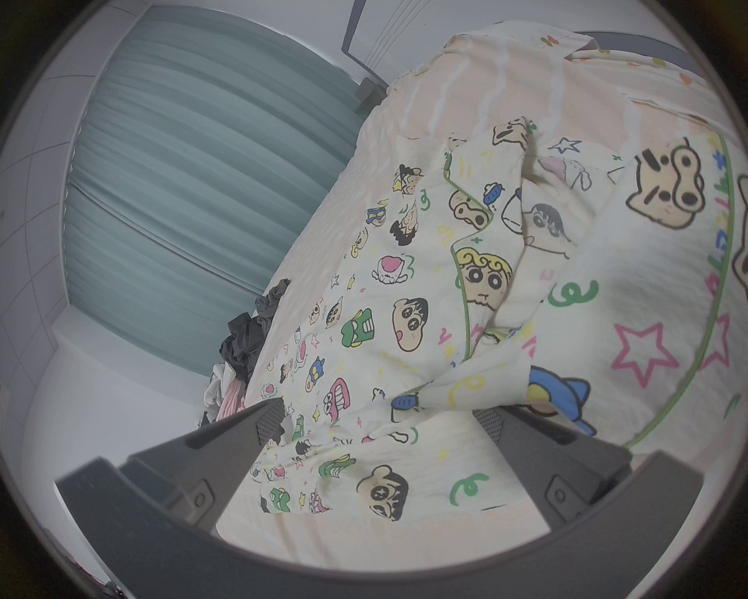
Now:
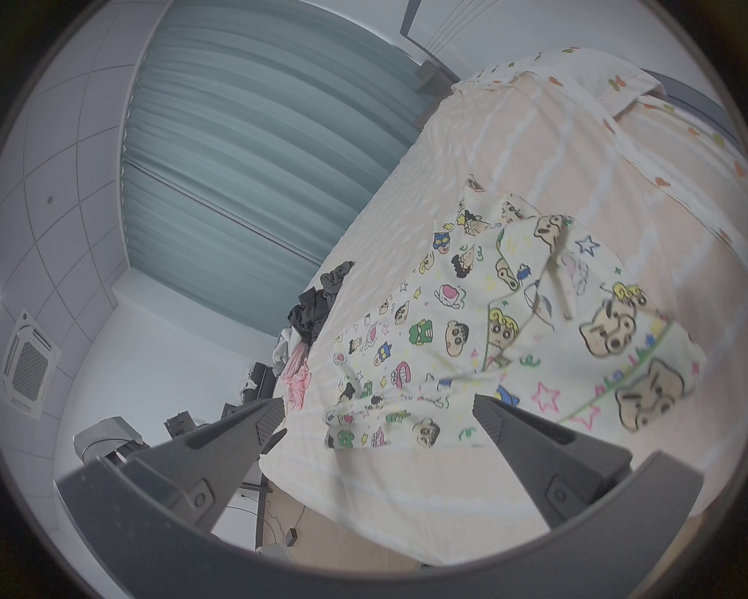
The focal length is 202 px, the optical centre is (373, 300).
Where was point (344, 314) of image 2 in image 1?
[278, 336]
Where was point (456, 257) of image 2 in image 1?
[395, 225]
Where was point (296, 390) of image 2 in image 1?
hidden
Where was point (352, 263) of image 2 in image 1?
[288, 281]
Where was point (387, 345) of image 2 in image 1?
[319, 361]
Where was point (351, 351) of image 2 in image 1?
[282, 379]
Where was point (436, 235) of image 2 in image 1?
[369, 211]
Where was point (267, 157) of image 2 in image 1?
[205, 180]
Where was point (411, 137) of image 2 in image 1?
[350, 155]
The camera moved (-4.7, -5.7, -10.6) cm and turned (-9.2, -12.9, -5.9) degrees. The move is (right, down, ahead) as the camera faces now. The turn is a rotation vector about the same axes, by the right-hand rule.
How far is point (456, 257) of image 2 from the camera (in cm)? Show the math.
Match in image 1: (395, 225)
Lens distortion: small
Corrected for the turn = (395, 225) rotated by (9.2, 12.9, 5.9) degrees = (458, 185)
Disparity in y = 185 − 257 = -72 px
Pixels from centre = 185 − 300 = -115 px
Depth = (focal length × move down − pixels from centre × move ahead) / disparity = (202 × (-5.7) − (-115) × (-10.6)) / (-72) = (-1151.4 − 1219) / (-72) = -2370.4 / (-72) = 32.9 cm
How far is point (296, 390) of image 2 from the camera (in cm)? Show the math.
Match in image 1: hidden, so can't triangulate
Depth by eye ≈ 73.5 cm
